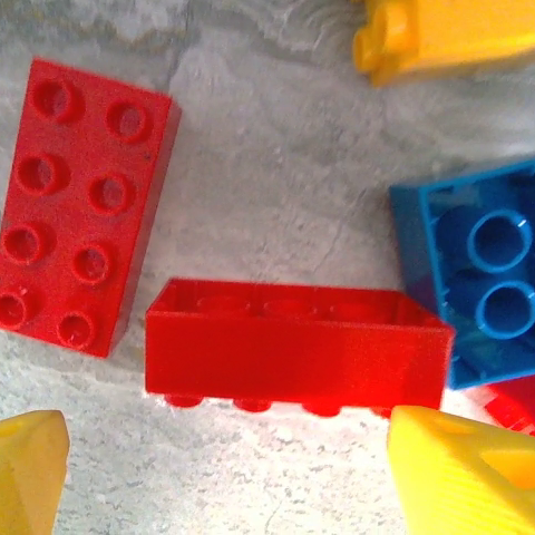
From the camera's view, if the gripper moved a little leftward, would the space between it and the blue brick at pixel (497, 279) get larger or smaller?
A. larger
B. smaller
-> A. larger
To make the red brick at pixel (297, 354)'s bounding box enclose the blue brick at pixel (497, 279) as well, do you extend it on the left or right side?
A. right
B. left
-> A. right
